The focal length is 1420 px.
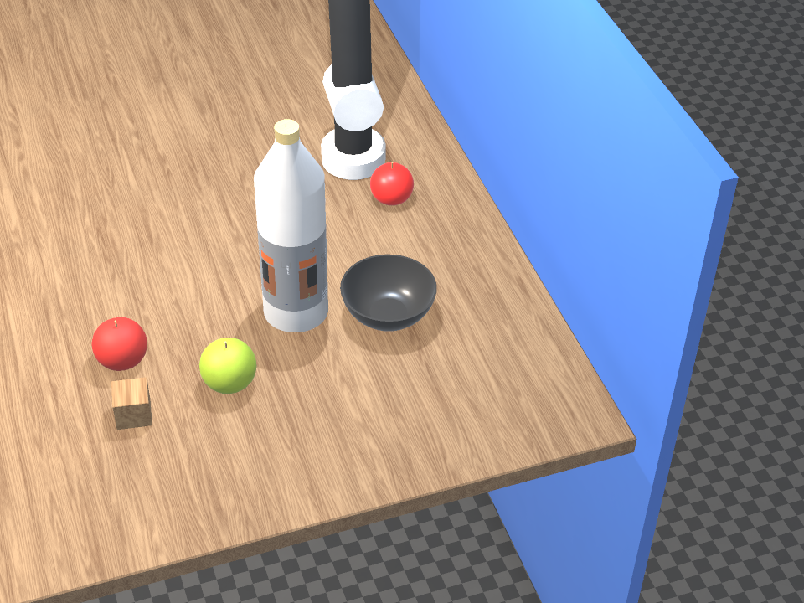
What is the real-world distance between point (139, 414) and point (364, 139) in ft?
1.899

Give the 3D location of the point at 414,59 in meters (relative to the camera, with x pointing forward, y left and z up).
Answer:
(2.427, -0.022, 0.416)

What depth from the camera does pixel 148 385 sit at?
1823 mm

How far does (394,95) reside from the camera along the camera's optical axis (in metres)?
2.277

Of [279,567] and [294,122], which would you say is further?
[279,567]

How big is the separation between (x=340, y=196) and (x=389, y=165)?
0.093 m

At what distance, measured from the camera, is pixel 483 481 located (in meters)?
1.727

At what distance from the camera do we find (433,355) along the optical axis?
1869 mm

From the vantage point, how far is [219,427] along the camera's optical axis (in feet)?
5.822

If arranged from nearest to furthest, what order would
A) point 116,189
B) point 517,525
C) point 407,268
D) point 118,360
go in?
point 118,360 → point 407,268 → point 116,189 → point 517,525

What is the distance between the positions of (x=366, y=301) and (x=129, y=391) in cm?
35.6

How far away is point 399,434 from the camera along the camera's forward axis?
1772mm

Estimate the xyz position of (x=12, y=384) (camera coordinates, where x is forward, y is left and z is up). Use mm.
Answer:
(1820, 501, -107)

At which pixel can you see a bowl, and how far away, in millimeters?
(388,291), 1944 millimeters

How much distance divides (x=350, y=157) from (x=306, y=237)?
1.164ft

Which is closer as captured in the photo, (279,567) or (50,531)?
(50,531)

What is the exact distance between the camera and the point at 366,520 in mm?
1699

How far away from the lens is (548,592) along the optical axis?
2.374 meters
